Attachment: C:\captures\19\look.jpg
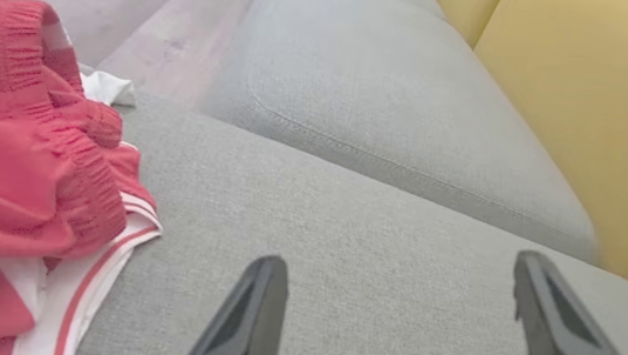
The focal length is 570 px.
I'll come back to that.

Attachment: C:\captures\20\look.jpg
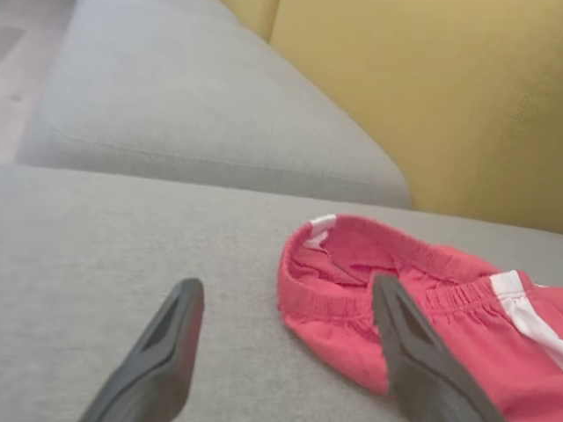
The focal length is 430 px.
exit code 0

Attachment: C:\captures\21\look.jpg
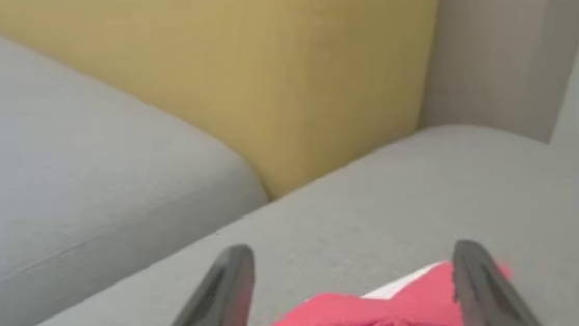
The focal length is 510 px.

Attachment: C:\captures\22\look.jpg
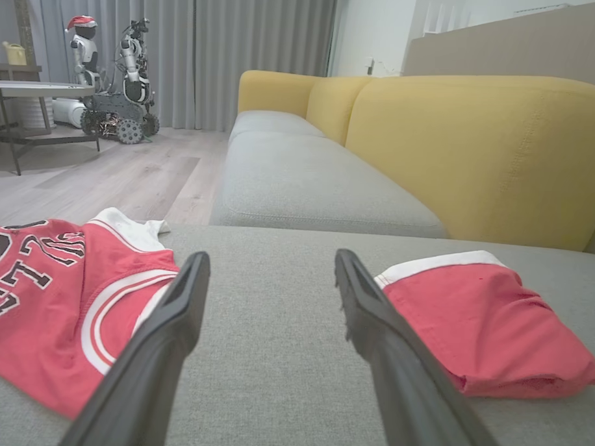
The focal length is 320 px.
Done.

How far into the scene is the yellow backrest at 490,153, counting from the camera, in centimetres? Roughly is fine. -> 74 centimetres
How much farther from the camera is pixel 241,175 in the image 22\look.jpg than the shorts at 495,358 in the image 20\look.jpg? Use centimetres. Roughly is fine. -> 67 centimetres
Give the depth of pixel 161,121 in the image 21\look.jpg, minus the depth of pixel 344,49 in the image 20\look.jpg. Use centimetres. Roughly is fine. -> -28 centimetres
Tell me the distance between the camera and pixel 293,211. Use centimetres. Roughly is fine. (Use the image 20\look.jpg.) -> 40 centimetres
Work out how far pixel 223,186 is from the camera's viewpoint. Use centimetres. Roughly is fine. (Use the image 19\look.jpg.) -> 40 centimetres
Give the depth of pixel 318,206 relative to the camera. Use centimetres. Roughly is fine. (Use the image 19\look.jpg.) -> 43 centimetres
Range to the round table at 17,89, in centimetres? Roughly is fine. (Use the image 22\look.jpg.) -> 153 centimetres
